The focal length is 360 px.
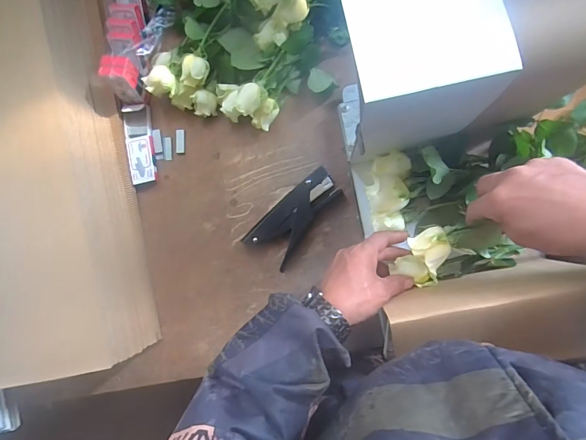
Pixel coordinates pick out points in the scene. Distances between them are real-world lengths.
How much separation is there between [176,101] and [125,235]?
0.686 feet

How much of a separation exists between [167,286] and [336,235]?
0.864 ft

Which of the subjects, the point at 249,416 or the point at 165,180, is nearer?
the point at 249,416

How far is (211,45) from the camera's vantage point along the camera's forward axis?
0.502m

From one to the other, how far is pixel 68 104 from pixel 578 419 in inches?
23.64

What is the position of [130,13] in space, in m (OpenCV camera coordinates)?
(-0.227, -0.288, 0.505)

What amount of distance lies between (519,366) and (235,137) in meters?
0.436

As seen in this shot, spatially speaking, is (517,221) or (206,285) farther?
(206,285)

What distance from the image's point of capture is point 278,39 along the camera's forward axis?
1.572 feet

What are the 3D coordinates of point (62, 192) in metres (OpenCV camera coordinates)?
(-0.302, -0.036, 0.476)

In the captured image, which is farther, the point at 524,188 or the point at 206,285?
the point at 206,285

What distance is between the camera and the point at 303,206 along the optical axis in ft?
1.637

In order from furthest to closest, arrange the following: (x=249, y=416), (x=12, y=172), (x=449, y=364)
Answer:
1. (x=12, y=172)
2. (x=249, y=416)
3. (x=449, y=364)

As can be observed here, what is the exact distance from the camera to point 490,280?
392 mm

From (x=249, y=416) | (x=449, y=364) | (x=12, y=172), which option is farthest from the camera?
(x=12, y=172)

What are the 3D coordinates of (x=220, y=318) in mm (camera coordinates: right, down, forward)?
(-107, 146, 536)

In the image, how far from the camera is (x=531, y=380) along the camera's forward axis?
236 mm

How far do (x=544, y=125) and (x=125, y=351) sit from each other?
0.594m

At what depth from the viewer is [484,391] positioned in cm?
22.7

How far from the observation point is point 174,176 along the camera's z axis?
0.551m

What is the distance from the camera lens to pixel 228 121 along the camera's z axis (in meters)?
0.538

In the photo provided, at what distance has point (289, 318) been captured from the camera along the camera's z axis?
35.0cm

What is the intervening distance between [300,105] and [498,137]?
0.865 ft
